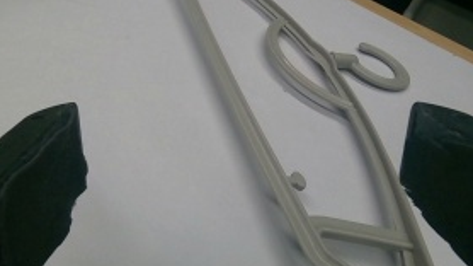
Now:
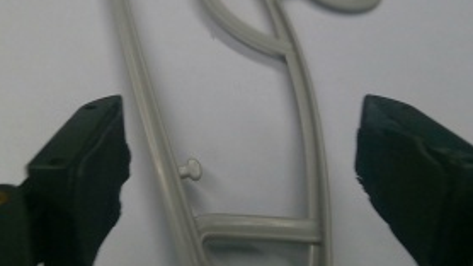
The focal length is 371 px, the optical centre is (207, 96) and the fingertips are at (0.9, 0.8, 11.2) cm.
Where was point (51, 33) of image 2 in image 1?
[155, 68]
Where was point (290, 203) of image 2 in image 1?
[373, 219]
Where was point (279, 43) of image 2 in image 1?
[343, 101]
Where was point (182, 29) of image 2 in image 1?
[263, 81]
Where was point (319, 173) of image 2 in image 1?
[398, 199]
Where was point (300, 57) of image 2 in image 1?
[361, 112]
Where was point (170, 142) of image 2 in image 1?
[276, 159]
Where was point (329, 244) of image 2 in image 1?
[425, 250]
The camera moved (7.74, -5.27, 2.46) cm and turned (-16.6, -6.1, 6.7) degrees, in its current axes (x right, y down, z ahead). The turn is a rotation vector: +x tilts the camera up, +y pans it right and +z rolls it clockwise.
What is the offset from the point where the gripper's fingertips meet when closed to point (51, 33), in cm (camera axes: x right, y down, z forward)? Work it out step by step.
Match in image 1: (155, 68)
Lens distortion: small
With the camera's turn undone = (155, 68) rotated by (16.6, 6.1, -6.7) degrees = (183, -40)
Shift in x = 183 − 51 = 132 px
Pixels from centre = 183 − 207 = -24 px
Depth = (focal length × move right − pixels from centre × move ahead) ÷ shift = (371 × 7.74 − (-24) × 2.46) ÷ 132 = (2871.54 − (-59.04)) ÷ 132 = 2930.58 ÷ 132 = 22.2 cm
Right of the camera = (x − centre x) × depth ÷ focal length = (51 − 207) × 22.2 ÷ 371 = -9.3 cm
Down from the camera = (y − centre y) × depth ÷ focal length = (33 − 96) × 22.2 ÷ 371 = -3.8 cm
Offset = (right, down, depth) − fingertips = (-9.3, -3.8, 22.2) − (0.9, 0.8, 11.2) = (-10.2, -4.6, 11.0) cm
Would the fingertips close on that exact spot? no
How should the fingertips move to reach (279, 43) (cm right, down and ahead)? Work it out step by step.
Match in image 1: (343, 101)
Lens distortion: small
With the camera's turn undone = (343, 101) rotated by (16.6, 6.1, -6.7) degrees = (391, -32)
Shift in x = 391 − 279 = 112 px
Pixels from centre = 391 − 207 = 184 px
Depth = (focal length × move right − pixels from centre × move ahead) ÷ shift = (371 × 7.74 − 184 × 2.46) ÷ 112 = (2871.54 − 452.64) ÷ 112 = 2418.9 ÷ 112 = 21.6 cm
Right of the camera = (x − centre x) × depth ÷ focal length = (279 − 207) × 21.6 ÷ 371 = 4.2 cm
Down from the camera = (y − centre y) × depth ÷ focal length = (43 − 96) × 21.6 ÷ 371 = -3.1 cm
Offset = (right, down, depth) − fingertips = (4.2, -3.1, 21.6) − (0.9, 0.8, 11.2) = (3.3, -3.9, 10.4) cm
Would the fingertips close on that exact spot? no
